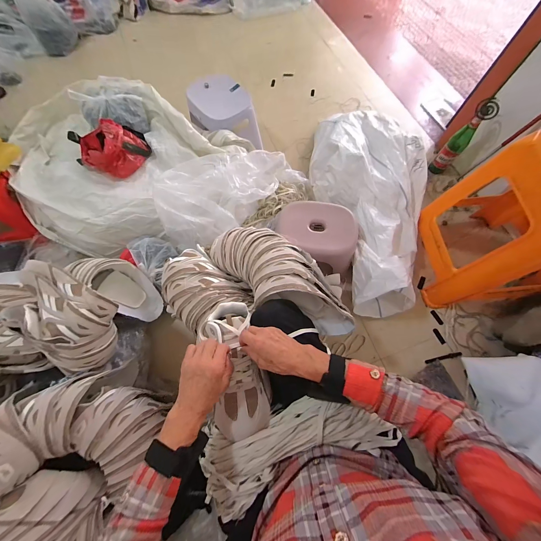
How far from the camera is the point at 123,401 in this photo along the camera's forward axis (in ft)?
1.88

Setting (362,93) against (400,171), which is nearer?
(400,171)

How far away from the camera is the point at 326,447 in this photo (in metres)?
0.36

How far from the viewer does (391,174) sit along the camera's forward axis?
861mm

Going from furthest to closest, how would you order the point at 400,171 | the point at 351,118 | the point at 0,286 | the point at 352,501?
the point at 351,118 > the point at 400,171 > the point at 0,286 > the point at 352,501

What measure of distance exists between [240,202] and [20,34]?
2.04m

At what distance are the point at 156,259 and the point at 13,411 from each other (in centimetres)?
51.0

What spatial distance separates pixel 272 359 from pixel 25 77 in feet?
7.70

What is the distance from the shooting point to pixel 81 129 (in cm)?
97.0

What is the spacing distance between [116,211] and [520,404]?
4.670 feet

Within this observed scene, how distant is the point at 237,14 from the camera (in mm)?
1606

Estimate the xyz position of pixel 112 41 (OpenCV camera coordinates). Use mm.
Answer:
(-1085, -1571, 1591)

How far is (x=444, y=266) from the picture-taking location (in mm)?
793

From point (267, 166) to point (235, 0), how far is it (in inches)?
64.78

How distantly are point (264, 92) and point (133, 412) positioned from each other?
5.354 ft

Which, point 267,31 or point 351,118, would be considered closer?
point 351,118

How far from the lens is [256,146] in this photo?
1.08 meters

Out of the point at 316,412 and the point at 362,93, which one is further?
the point at 362,93

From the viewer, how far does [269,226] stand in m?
0.91

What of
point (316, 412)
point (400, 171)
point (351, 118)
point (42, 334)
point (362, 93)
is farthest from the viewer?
point (362, 93)

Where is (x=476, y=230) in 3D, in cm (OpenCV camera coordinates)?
(86.4, -16.6, 97.2)

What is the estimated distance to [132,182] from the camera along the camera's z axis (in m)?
0.89

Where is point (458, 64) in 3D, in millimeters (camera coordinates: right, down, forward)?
(1185, -1295, 1460)
